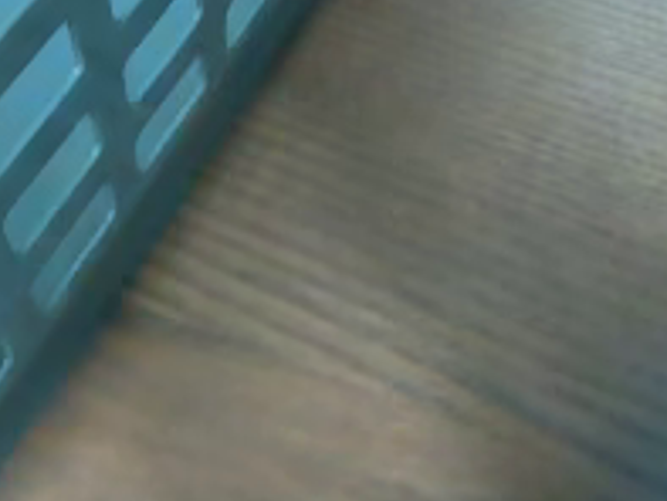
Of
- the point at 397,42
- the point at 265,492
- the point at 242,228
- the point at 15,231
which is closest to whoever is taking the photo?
the point at 15,231

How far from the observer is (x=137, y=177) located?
223 mm

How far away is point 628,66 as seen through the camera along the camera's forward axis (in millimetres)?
292

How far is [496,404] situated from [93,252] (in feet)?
0.305

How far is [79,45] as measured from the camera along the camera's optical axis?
0.584 ft

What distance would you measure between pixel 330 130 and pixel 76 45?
0.367 feet

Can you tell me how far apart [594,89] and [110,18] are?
0.147 meters

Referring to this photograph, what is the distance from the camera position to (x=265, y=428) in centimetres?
24.2

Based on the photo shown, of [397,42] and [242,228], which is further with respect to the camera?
[397,42]

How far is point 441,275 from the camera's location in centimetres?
26.1

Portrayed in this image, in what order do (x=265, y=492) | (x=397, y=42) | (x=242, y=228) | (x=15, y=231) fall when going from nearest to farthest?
(x=15, y=231)
(x=265, y=492)
(x=242, y=228)
(x=397, y=42)

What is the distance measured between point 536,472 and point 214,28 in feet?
0.376

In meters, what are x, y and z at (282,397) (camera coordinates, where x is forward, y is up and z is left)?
(0.245, -0.033, 0.011)

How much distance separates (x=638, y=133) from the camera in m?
0.281

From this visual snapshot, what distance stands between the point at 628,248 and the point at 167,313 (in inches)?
4.34

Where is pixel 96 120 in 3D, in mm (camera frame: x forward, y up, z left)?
(194, 22, 40)

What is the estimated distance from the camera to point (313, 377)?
24.8 cm

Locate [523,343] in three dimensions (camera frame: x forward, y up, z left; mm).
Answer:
(251, -22, -44)

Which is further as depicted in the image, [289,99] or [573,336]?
[289,99]

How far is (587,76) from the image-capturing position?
0.291 m

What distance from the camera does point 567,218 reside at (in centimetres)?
26.8

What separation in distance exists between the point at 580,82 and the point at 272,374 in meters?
0.114

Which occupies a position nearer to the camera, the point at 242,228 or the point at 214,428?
the point at 214,428
